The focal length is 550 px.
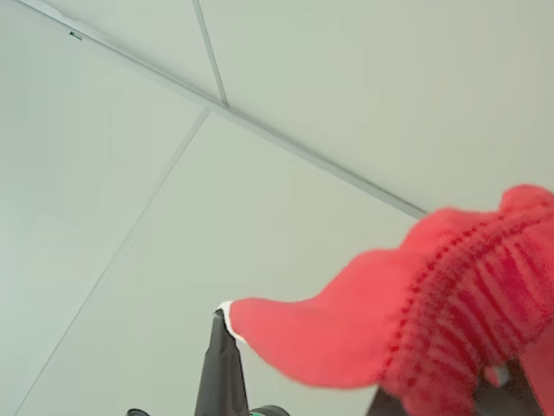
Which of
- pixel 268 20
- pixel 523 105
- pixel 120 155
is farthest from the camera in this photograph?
pixel 120 155

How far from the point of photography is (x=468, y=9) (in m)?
0.75

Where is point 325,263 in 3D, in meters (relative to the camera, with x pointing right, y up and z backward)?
(0.100, -0.117, -1.176)

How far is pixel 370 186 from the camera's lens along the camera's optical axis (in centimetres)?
123.3

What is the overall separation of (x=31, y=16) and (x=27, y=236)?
0.47 meters

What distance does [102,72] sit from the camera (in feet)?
4.31

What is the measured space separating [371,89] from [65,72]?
66.0 cm

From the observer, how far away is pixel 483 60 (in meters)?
0.81

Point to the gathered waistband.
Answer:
(459, 321)

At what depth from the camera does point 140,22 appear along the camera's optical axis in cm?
122.5

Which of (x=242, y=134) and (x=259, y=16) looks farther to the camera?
(x=242, y=134)

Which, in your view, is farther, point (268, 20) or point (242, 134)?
point (242, 134)

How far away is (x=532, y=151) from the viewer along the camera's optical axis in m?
0.91

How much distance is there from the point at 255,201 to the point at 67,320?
42.0 centimetres

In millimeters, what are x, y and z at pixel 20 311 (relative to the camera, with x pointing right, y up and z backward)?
(-467, -199, -1171)

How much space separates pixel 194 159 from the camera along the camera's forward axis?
125.7cm

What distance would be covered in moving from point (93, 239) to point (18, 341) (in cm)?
22.9

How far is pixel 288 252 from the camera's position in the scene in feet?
3.90
